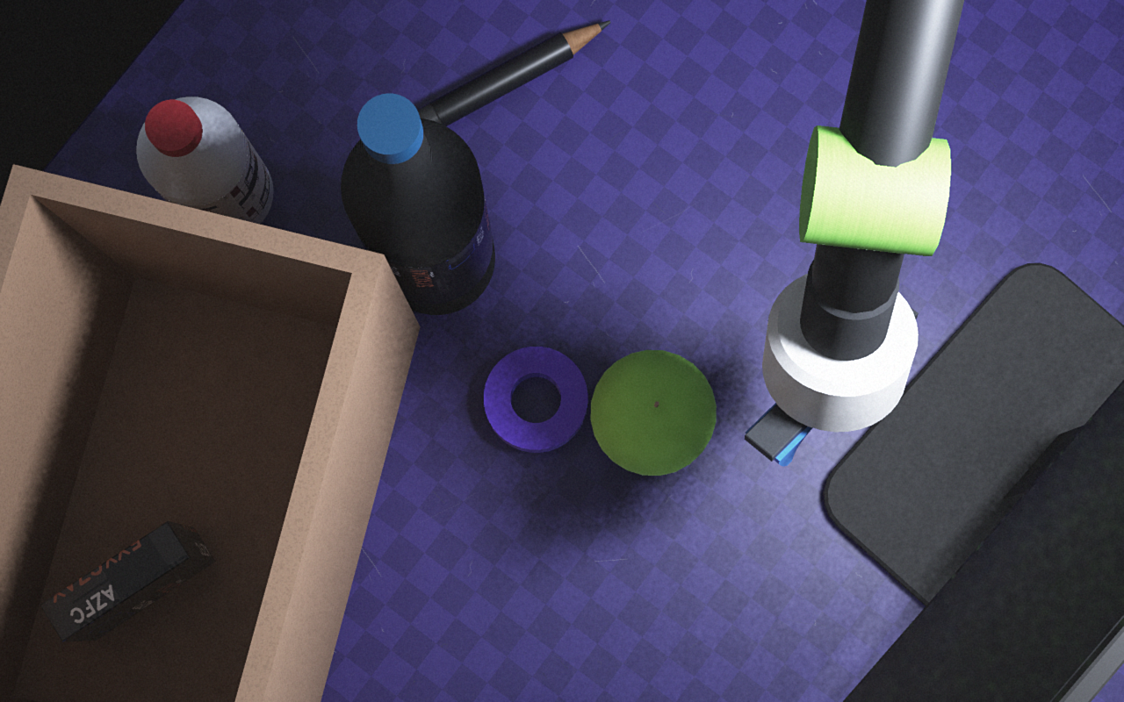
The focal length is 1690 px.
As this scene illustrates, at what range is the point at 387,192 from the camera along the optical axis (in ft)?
2.84

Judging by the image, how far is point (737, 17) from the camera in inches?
44.21

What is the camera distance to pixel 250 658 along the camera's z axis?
0.84m

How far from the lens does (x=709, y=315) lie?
109.2cm

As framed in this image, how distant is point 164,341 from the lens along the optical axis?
1087mm

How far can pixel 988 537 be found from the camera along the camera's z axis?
93.7 cm

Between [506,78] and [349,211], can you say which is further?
[506,78]

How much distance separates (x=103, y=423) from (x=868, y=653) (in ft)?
1.66

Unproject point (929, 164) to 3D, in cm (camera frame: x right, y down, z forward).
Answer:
(15.5, -7.9, 71.5)

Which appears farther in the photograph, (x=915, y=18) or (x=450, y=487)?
(x=450, y=487)

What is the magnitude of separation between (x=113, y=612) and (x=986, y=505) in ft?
1.77

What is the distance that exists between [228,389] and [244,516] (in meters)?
0.08

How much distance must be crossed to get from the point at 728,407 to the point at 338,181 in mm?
294

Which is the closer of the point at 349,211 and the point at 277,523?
the point at 349,211

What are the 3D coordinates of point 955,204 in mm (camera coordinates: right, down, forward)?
(257, -96, 1103)

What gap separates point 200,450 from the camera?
1076mm

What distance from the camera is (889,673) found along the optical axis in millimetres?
872
